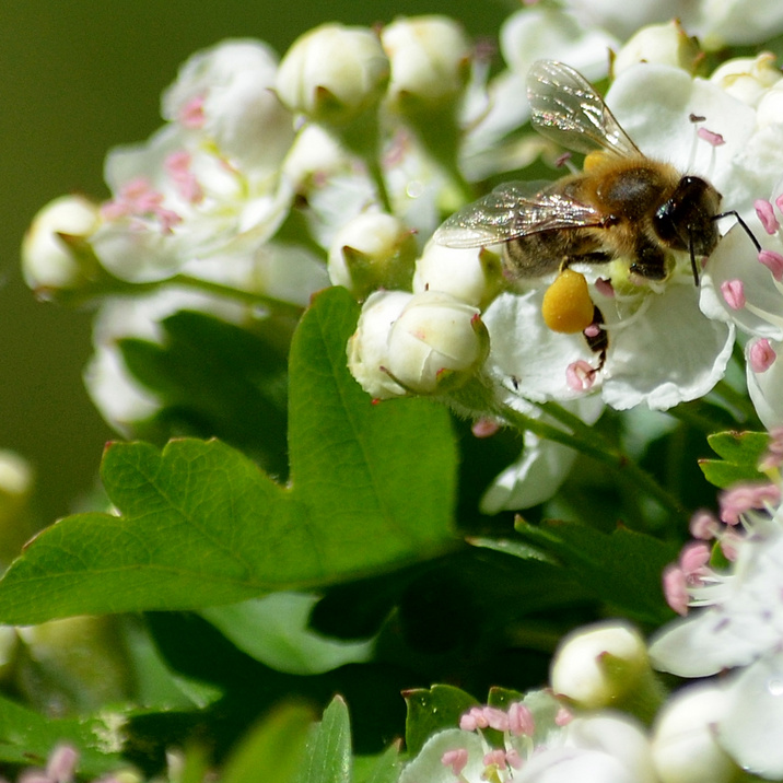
Guess how far the bee at pixel (589, 207) is from the lens.
(A) 8.1 cm
(B) 2.9 cm
(C) 13.3 cm
(D) 4.9 cm
C
Guess how far point (452, 268) is from the lens.
(A) 12.7 cm
(B) 7.3 cm
(C) 38.3 cm
(D) 22.0 cm
A
Guess how far the serrated leaf at pixel (247, 513) is from the lens.
(A) 18.7 cm
(B) 12.3 cm
B
